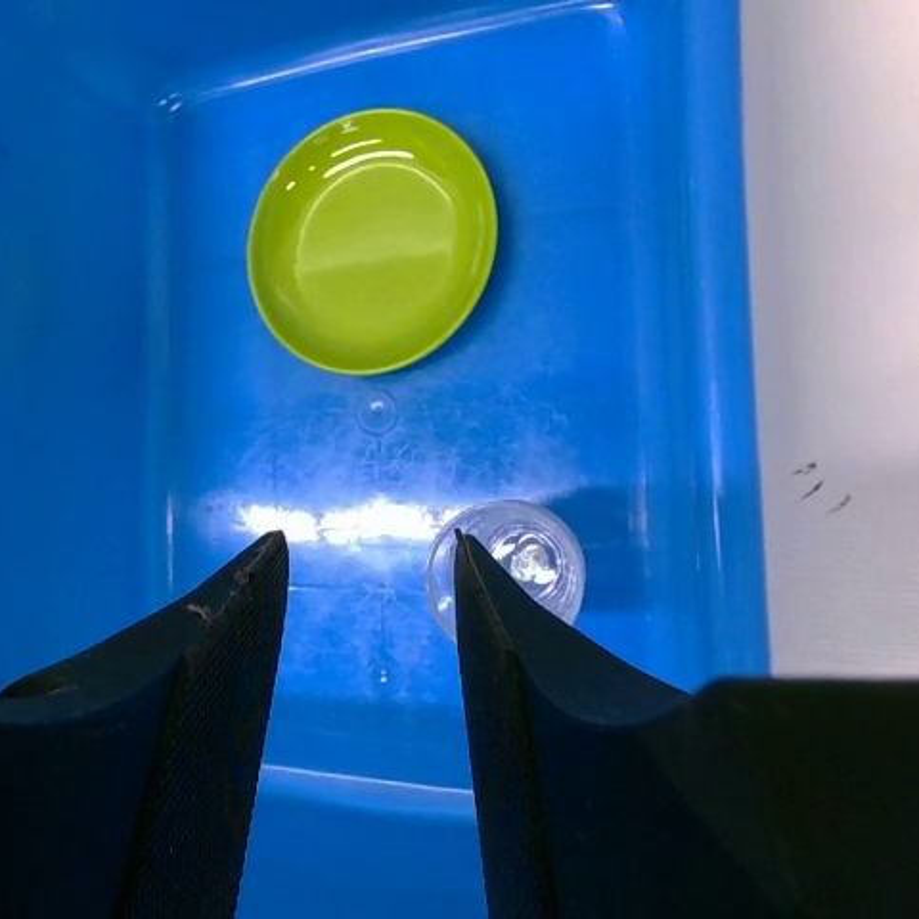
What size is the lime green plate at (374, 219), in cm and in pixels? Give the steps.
Physical span ~ 14.9 cm
Edge pixels: (311, 363), (432, 121)
Span in pixels = sqrt((432 - 311)**2 + (363 - 121)**2) = 271 px
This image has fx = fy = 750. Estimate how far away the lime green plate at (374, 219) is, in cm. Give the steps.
Depth = focal length * physical span / span in pixels = 750 * 14.9 / 271 = 41.2 cm
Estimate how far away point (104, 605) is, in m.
0.448
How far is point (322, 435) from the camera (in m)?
0.450
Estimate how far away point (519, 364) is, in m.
0.412
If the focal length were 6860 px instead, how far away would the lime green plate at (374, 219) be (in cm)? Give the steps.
Depth = focal length * physical span / span in pixels = 6860 * 14.9 / 271 = 377.2 cm
